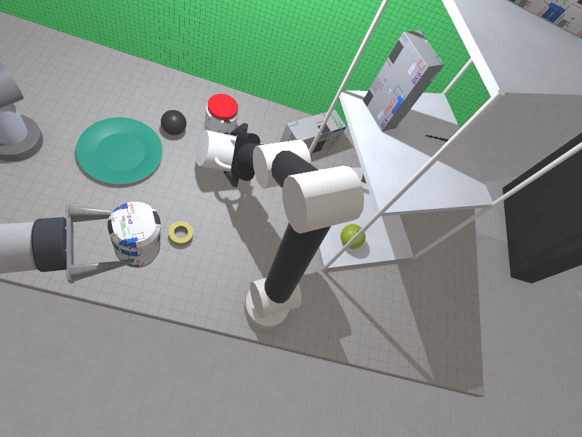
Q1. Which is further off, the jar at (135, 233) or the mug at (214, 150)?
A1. The mug

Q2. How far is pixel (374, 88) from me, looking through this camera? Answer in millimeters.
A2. 810 millimeters

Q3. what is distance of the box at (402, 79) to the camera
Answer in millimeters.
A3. 734 millimeters

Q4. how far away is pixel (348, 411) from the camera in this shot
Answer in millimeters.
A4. 1484 millimeters

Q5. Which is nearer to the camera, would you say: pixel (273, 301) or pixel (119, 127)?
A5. Pixel (273, 301)

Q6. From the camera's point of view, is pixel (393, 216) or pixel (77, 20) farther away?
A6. Pixel (77, 20)

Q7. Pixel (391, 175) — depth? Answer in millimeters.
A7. 782 millimeters

